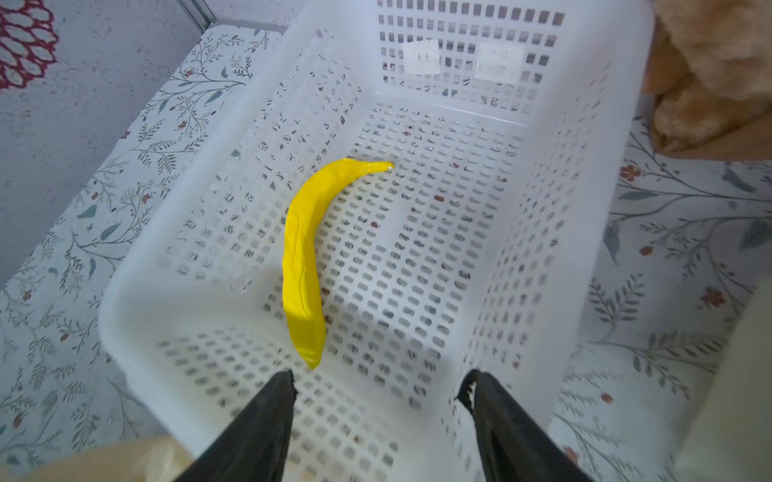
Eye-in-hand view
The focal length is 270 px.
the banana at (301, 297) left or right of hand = Left
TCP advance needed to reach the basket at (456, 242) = 16 cm
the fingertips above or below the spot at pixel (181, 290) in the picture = Below
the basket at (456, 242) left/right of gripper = Right
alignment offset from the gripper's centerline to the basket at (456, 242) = 7 cm to the right, 3 cm down
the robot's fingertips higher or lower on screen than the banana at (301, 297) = Lower
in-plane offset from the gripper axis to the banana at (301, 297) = 7 cm to the left, 6 cm down
